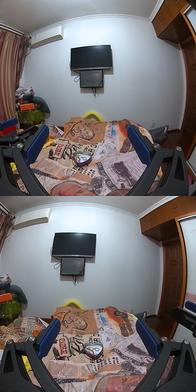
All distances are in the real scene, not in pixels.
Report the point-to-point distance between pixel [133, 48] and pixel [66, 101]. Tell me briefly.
About 1.62 meters apart.

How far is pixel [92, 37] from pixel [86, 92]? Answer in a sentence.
That's roughly 1.09 meters.

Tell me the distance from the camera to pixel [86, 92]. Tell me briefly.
Close to 1.63 meters.

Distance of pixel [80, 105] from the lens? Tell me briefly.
Depth: 1.67 meters.

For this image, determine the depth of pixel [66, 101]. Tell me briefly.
Depth: 1.69 meters.

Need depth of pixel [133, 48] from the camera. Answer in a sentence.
It's about 1.46 meters away.

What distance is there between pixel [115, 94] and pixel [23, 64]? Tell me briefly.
Best guess: 2.25 meters.

